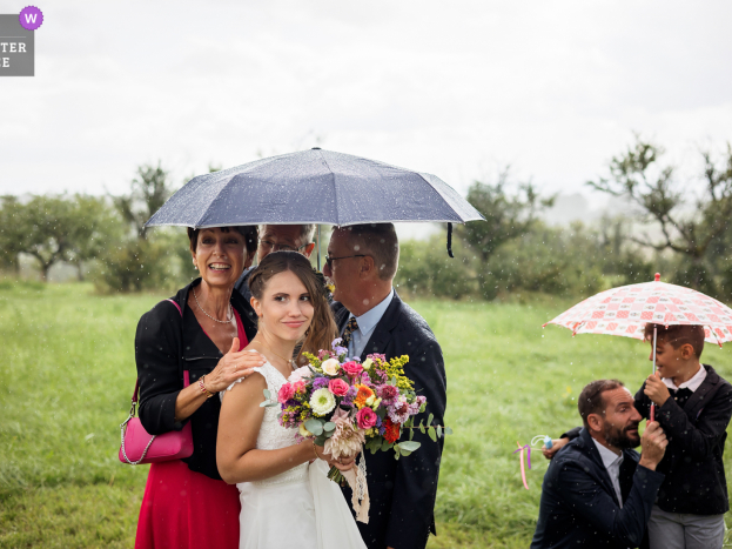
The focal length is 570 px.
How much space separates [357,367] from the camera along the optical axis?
224 centimetres

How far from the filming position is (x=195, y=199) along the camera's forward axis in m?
2.59

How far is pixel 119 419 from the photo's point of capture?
8.35 m

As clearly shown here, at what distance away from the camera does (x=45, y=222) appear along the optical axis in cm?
2808

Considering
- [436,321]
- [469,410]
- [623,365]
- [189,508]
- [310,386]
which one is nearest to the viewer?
[310,386]

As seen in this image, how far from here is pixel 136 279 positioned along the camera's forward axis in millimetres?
22841

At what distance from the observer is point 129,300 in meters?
19.9

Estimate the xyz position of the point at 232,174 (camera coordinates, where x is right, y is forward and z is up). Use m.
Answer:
(-0.62, 2.65, 0.46)

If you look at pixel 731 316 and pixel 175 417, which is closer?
pixel 175 417

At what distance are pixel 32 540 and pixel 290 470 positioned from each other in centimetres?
419

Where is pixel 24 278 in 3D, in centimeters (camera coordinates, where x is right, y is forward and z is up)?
(-1421, 2379, -15)

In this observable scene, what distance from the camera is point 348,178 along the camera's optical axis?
8.22 feet

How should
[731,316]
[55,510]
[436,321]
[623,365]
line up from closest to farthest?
[731,316]
[55,510]
[623,365]
[436,321]

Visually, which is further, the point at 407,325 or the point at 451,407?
the point at 451,407

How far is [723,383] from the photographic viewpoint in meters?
3.54

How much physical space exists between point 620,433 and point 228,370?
97.8 inches

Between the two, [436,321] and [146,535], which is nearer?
[146,535]

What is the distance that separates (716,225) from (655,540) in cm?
2147

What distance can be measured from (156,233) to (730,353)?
66.9 ft

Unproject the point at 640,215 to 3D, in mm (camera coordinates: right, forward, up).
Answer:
(11459, 23777, 2448)

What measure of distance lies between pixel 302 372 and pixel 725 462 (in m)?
6.69

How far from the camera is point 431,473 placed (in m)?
2.72

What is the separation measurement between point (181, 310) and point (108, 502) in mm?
4397
